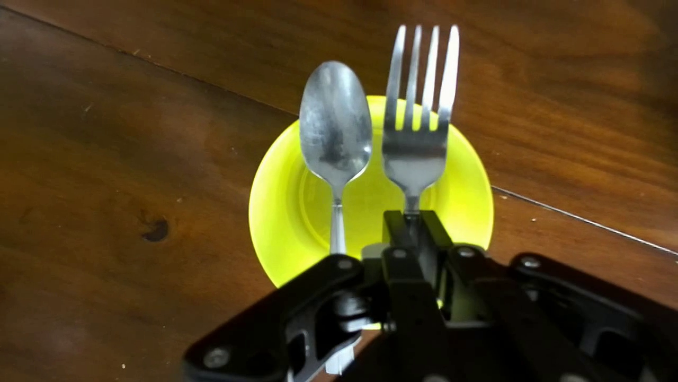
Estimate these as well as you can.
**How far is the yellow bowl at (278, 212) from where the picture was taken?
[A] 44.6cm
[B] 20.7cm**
B

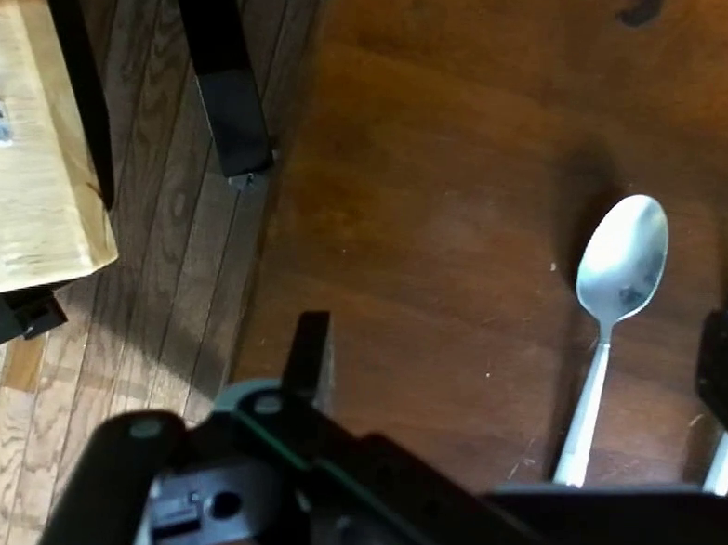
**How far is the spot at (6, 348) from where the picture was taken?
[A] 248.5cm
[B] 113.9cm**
B

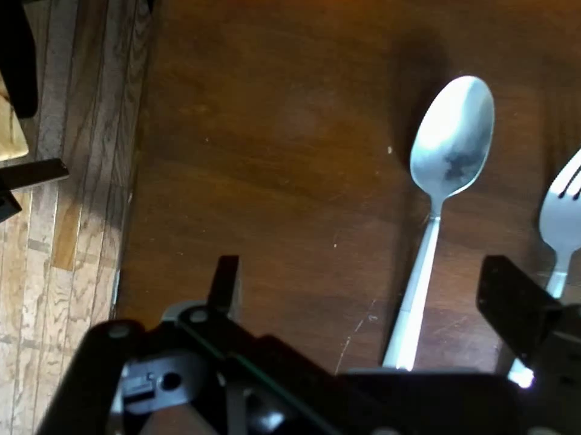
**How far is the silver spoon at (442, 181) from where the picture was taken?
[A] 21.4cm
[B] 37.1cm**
A

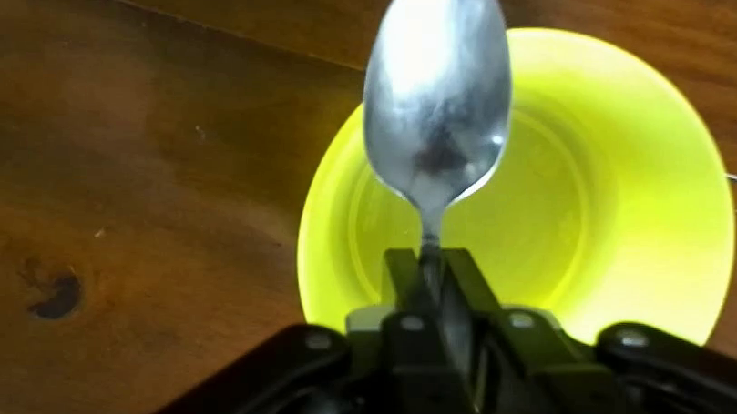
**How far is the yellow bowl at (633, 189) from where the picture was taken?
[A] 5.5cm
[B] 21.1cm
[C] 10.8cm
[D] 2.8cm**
B

